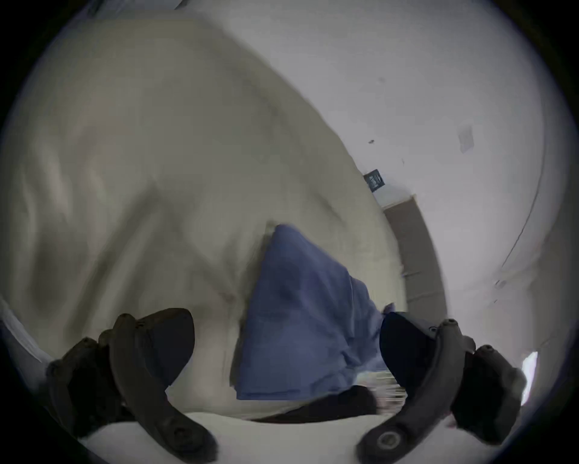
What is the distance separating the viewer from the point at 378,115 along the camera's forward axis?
803 millimetres

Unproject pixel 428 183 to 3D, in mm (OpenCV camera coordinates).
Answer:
(1121, -401, 1055)

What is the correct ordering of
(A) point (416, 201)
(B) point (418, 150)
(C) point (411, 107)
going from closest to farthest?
(C) point (411, 107)
(B) point (418, 150)
(A) point (416, 201)

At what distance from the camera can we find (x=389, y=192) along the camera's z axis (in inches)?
48.53

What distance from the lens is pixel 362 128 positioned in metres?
0.897

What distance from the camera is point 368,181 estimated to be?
1.200 m

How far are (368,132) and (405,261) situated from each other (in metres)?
0.893

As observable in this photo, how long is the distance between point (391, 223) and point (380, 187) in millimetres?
308

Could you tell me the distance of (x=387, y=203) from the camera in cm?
132.6

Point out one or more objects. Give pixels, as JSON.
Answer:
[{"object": "shirt", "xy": [297, 314]}]

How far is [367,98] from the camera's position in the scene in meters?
0.740

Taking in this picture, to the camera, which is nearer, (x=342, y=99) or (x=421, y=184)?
(x=342, y=99)

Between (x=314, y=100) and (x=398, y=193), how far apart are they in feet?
3.200

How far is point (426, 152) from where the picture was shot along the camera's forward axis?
34.71 inches

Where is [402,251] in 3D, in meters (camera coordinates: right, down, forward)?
(0.796, 0.132, 1.038)

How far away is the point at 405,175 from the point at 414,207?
291 millimetres

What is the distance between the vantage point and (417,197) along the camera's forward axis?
1.189 meters

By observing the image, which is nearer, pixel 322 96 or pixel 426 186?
pixel 322 96
